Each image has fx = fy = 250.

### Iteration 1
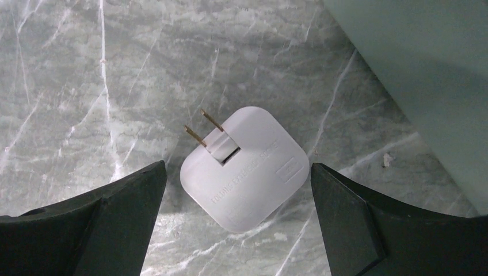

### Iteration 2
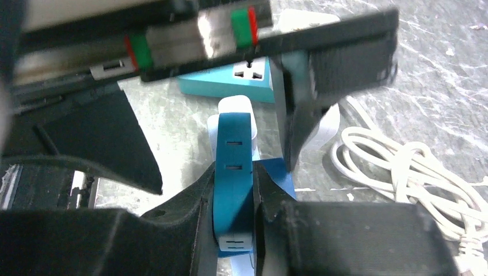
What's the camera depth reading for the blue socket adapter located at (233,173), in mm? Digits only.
109
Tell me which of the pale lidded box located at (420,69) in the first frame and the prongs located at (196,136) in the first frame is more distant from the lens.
prongs
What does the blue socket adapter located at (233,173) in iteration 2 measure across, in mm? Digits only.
16
